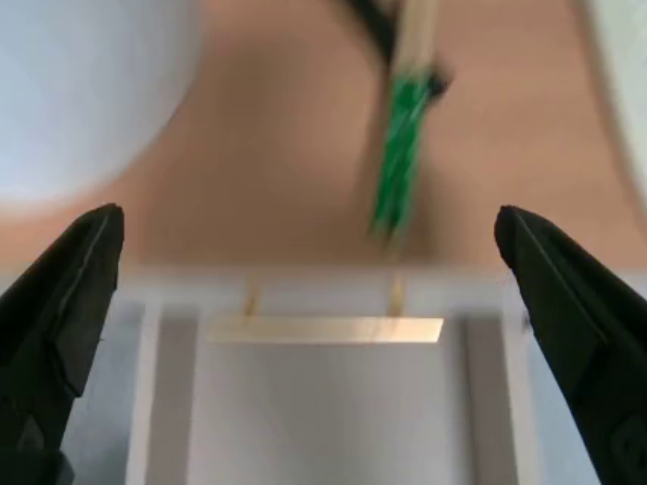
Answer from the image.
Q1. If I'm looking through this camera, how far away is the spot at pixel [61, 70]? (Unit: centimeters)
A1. About 16.4 cm.

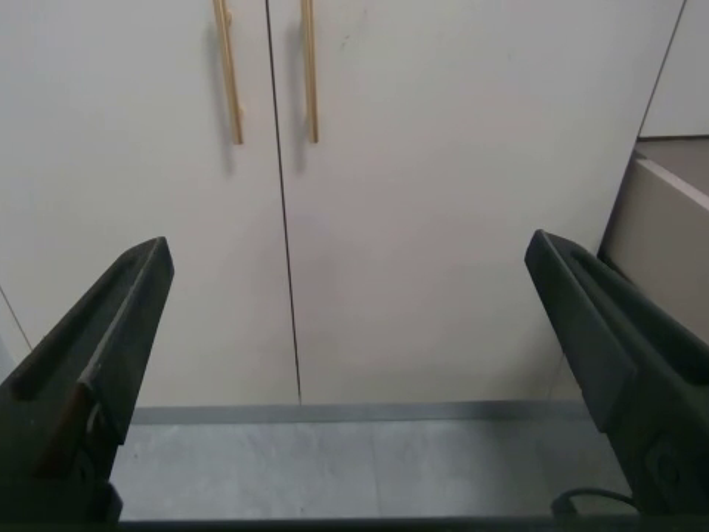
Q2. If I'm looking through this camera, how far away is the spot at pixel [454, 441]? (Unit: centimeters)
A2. About 83.2 cm.

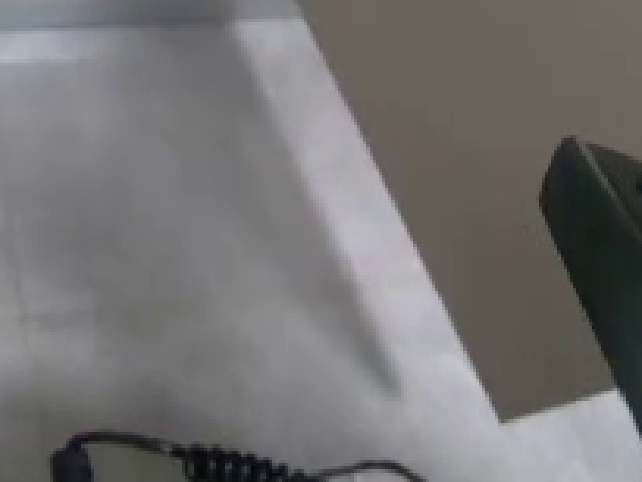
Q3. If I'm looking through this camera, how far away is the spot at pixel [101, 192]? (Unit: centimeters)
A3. About 87.1 cm.

